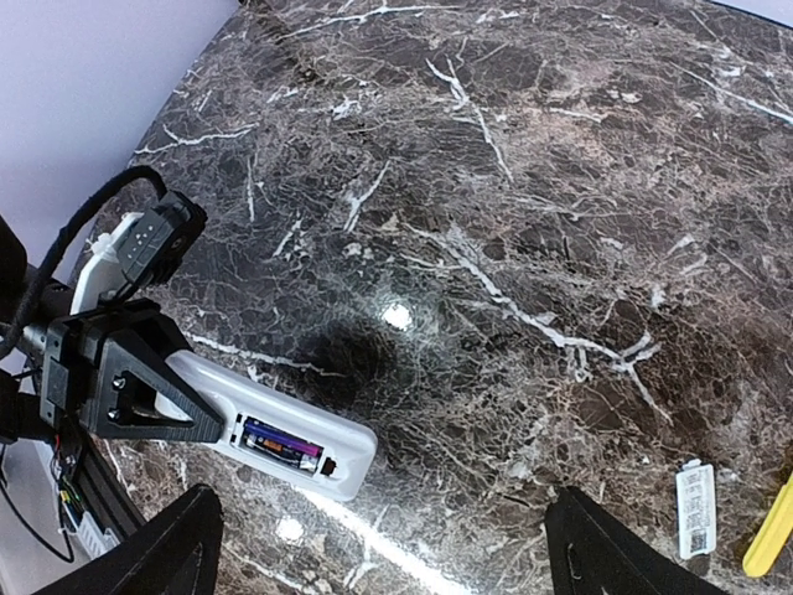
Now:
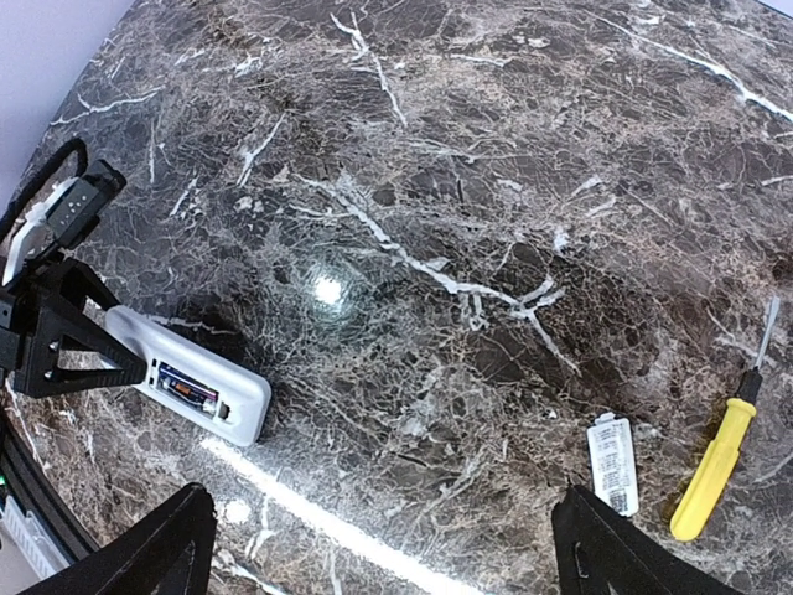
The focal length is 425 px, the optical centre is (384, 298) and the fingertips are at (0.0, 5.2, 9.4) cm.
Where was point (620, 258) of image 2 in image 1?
[710, 315]
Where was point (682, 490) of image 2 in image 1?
[755, 530]
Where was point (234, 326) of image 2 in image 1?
[345, 370]
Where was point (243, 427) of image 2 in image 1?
[350, 482]
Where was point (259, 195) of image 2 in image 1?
[368, 242]
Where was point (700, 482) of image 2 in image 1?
[772, 523]
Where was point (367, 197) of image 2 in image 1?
[478, 251]
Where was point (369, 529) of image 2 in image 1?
[471, 564]
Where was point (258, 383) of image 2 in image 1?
[365, 434]
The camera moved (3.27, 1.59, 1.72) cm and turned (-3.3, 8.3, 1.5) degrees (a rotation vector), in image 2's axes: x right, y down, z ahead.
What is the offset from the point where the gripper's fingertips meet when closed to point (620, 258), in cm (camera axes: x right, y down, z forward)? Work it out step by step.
Same point in image 1: (710, 315)
Lens distortion: too large to triangulate
Depth by eye: about 22.1 cm
Right of the camera: about 13.7 cm
Down from the camera: about -2.3 cm
Offset = (right, down, depth) - fingertips = (13.7, -2.3, 22.1) - (0.0, 5.2, 9.4) = (13.7, -7.5, 12.7) cm
Between the fingers? no
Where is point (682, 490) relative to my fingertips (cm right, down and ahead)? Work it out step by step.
Same point in image 1: (755, 530)
Lens distortion: too large to triangulate
Depth by eye: about 18.0 cm
Right of the camera: about 16.7 cm
Down from the camera: about 10.7 cm
Offset = (right, down, depth) - fingertips = (16.7, 10.7, 18.0) - (0.0, 5.2, 9.4) = (16.7, 5.5, 8.6) cm
Between the fingers? no
